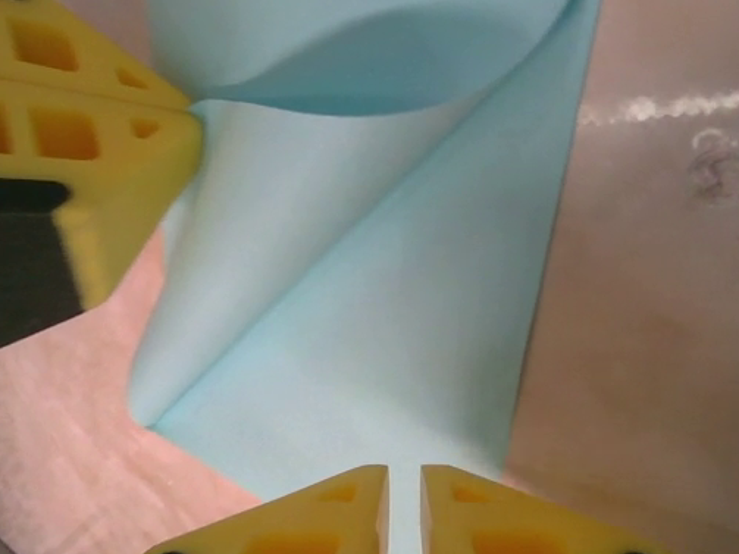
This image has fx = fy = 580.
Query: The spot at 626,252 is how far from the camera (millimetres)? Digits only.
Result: 75
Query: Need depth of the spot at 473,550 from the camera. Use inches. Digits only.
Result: 2.6
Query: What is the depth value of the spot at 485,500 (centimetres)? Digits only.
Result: 7.7
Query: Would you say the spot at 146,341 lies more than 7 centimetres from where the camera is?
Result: Yes.
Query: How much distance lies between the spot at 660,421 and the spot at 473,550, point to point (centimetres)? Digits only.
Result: 3.3
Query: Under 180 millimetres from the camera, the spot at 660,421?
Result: Yes.
